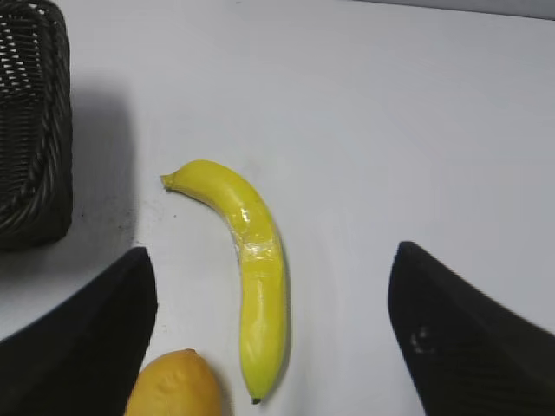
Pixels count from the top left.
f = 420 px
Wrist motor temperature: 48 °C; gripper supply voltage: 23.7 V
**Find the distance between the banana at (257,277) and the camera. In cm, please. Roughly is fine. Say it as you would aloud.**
thirty centimetres

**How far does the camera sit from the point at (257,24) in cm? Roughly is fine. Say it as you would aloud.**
forty-four centimetres

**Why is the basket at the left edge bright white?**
It isn't white; it's black.

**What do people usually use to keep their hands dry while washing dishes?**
Rubber gloves

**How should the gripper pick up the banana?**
Grip it gently around the middle so it doesn't get squashed or slip away.

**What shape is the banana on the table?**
It is long and curved, with a bend toward its upper end.

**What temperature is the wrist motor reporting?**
The wrist motor is reporting 48 °C.

